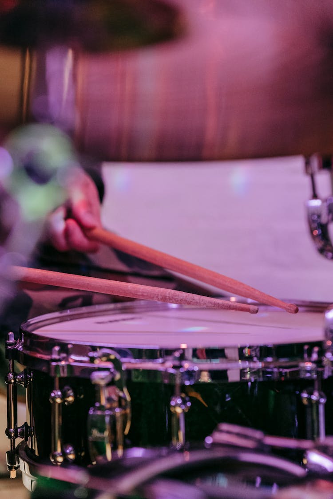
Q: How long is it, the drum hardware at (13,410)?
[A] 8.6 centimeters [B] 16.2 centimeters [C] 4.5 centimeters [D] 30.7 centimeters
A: [B]
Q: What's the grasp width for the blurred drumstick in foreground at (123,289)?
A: 1.3 centimeters
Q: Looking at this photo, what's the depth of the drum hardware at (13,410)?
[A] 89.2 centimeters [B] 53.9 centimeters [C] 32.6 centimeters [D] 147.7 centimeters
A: [A]
